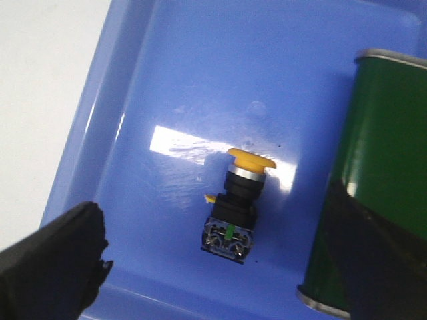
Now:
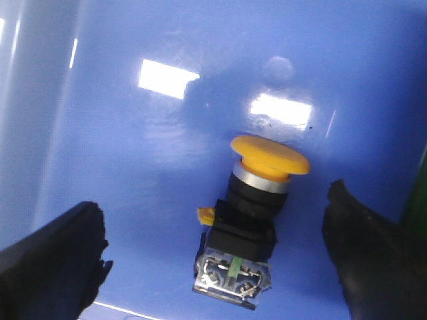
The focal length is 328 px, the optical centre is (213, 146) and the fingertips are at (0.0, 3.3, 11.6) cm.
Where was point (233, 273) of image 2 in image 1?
[227, 237]
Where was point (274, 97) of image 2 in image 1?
[255, 127]
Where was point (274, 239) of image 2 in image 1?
[255, 214]
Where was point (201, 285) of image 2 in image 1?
[207, 246]
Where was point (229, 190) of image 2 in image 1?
[226, 181]
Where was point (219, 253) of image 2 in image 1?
[219, 221]
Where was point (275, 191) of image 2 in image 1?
[255, 179]
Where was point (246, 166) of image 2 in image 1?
[236, 164]
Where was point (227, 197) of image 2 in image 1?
[224, 188]
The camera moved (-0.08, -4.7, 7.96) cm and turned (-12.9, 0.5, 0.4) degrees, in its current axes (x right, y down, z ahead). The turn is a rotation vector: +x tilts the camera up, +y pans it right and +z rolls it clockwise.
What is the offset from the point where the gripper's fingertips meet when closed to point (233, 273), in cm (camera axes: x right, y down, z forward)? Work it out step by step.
Same point in image 1: (227, 237)
Lens distortion: small
Without the rotation = (227, 237) rotated by (12.9, -0.5, -0.4) degrees = (224, 161)
Shift in y = 161 - 273 = -112 px
Pixels from centre = 161 - 146 = 15 px
Depth = (focal length * move down - pixels from centre * move ahead) / shift = (328 * (-4.7) - 15 * 7.96) / (-112) = (-1541.6 - 119.4) / (-112) = -1661 / (-112) = 14.8 cm
Right of the camera = (x - centre x) * depth / focal length = (233 - 213) * 14.8 / 328 = 0.9 cm
Down from the camera = (y - centre y) * depth / focal length = (273 - 146) * 14.8 / 328 = 5.7 cm
Offset = (right, down, depth) - fingertips = (0.9, 5.7, 14.8) - (0.0, 3.3, 11.6) = (0.9, 2.4, 3.2) cm
Would the fingertips close on that exact spot? no
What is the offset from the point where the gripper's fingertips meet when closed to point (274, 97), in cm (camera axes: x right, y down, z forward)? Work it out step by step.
Same point in image 1: (255, 127)
Lens distortion: small
Without the rotation = (255, 127) rotated by (12.9, -0.5, -0.4) degrees = (253, 50)
Shift in y = 50 - 97 = -47 px
Pixels from centre = 50 - 146 = -96 px
Depth = (focal length * move down - pixels from centre * move ahead) / shift = (328 * (-4.7) - (-96) * 7.96) / (-47) = (-1541.6 - (-764.16)) / (-47) = -777.44 / (-47) = 16.5 cm
Right of the camera = (x - centre x) * depth / focal length = (274 - 213) * 16.5 / 328 = 3.1 cm
Down from the camera = (y - centre y) * depth / focal length = (97 - 146) * 16.5 / 328 = -2.5 cm
Offset = (right, down, depth) - fingertips = (3.1, -2.5, 16.5) - (0.0, 3.3, 11.6) = (3.1, -5.8, 4.9) cm
Would the fingertips close on that exact spot? no
